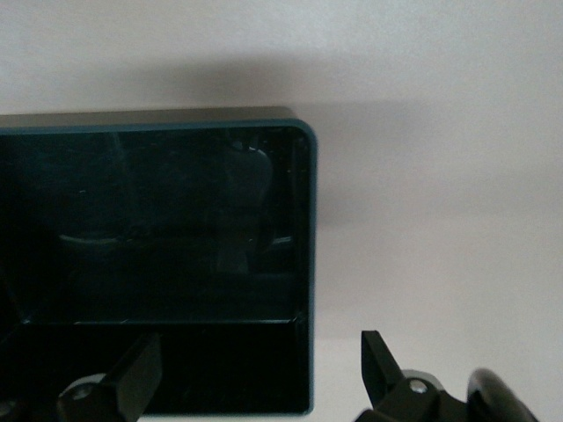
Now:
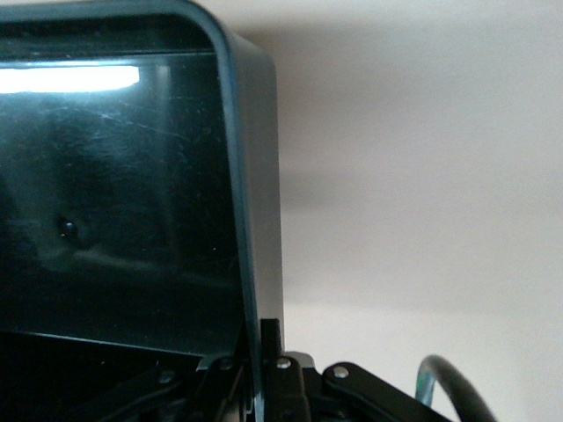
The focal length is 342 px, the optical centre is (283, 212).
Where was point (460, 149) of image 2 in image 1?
[415, 190]
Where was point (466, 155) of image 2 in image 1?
[420, 194]
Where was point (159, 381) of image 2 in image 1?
on the gripper
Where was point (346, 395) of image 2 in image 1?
on the gripper
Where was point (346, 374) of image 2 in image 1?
on the gripper
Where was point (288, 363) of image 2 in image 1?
on the gripper
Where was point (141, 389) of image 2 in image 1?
on the gripper
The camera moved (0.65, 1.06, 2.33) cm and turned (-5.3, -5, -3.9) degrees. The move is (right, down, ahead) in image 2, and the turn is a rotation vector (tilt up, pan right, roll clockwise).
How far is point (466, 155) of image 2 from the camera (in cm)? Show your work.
In image 1: (420, 194)
Lens distortion: small
Corrected for the turn = (420, 194) rotated by (5.3, 5, 3.9) degrees = (459, 172)
Parallax in y = 172 - 155 = 17 px
Pixels from centre = 172 - 212 = -40 px
Depth = (focal length * move down - pixels from centre * move ahead) / parallax = (342 * 1.06 - (-40) * 2.33) / 17 = (362.52 - (-93.2)) / 17 = 455.72 / 17 = 26.8 cm
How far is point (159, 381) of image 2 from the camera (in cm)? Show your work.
In image 1: it moves with the camera, so can't triangulate
Estimated depth ~ 10.6 cm
